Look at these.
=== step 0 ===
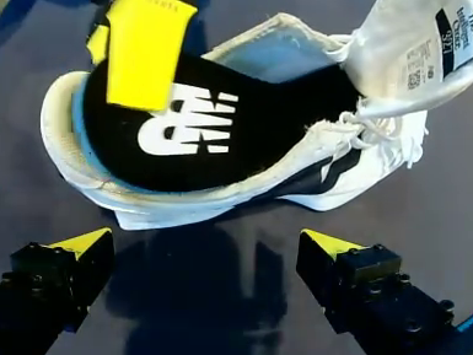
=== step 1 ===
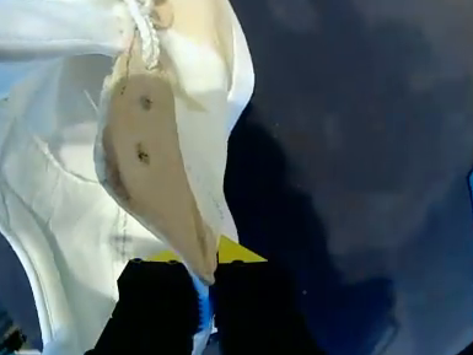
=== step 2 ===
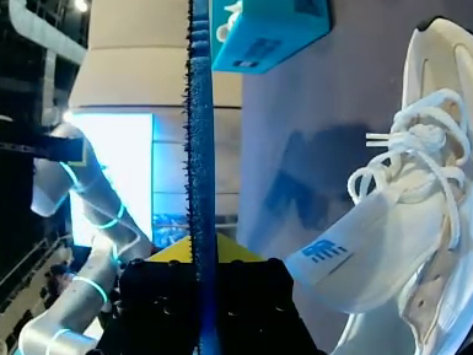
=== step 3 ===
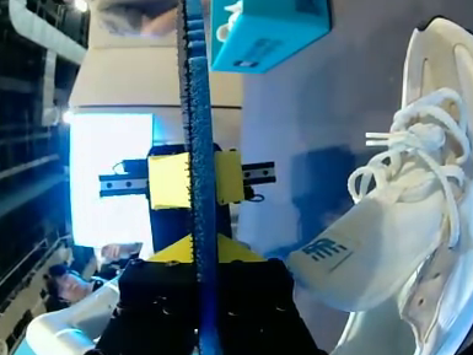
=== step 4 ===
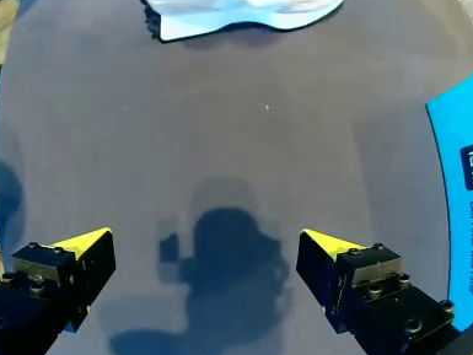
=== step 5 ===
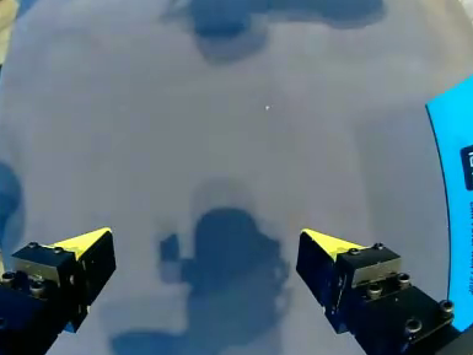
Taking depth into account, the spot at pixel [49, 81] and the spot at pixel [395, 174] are 47.8cm apart.
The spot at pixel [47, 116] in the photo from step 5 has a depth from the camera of 26.9cm.
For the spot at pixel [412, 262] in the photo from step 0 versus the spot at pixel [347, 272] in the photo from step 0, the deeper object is the spot at pixel [412, 262] in the photo from step 0.
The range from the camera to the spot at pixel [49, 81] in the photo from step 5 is 27.2cm.
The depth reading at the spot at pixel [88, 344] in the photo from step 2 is 35.4cm.
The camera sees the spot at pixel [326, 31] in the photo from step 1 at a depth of 19.8cm.
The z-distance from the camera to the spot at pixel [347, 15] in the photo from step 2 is 28.0cm.
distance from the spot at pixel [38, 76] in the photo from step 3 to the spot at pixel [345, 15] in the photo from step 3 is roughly 620.1cm
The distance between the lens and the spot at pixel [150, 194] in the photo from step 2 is 185.4cm.
